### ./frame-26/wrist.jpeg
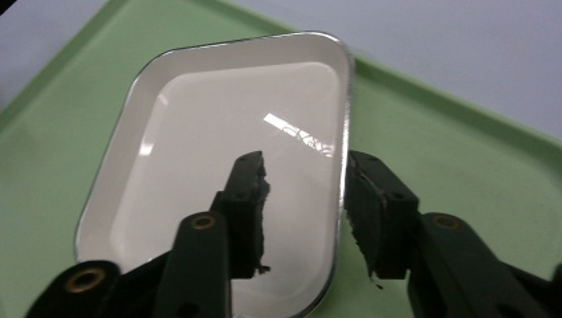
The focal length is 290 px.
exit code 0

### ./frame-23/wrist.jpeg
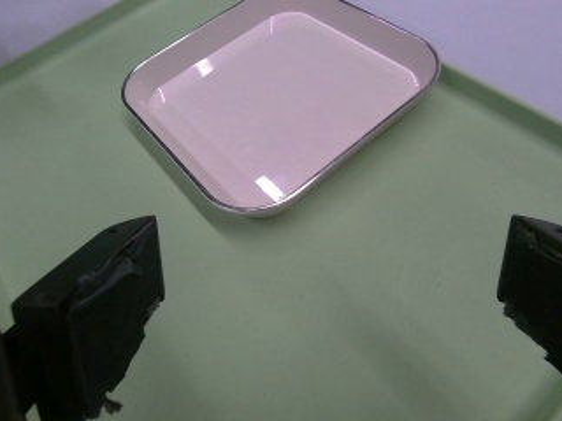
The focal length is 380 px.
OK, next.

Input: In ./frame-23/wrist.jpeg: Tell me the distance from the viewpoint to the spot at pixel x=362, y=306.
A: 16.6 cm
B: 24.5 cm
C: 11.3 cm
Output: A: 16.6 cm
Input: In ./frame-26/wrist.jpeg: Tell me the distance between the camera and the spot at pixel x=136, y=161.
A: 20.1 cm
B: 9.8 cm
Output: A: 20.1 cm
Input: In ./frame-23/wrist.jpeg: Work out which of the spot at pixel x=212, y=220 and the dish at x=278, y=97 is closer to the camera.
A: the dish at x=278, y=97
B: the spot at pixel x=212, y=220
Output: B: the spot at pixel x=212, y=220
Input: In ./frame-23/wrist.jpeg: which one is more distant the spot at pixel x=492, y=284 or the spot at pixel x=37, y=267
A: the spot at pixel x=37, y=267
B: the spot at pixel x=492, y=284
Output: A: the spot at pixel x=37, y=267
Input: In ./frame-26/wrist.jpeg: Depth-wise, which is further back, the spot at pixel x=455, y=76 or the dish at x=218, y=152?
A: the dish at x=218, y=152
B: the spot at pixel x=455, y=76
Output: A: the dish at x=218, y=152
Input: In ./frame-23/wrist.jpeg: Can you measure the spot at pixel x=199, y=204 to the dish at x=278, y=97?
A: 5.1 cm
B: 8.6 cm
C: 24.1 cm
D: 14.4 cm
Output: B: 8.6 cm
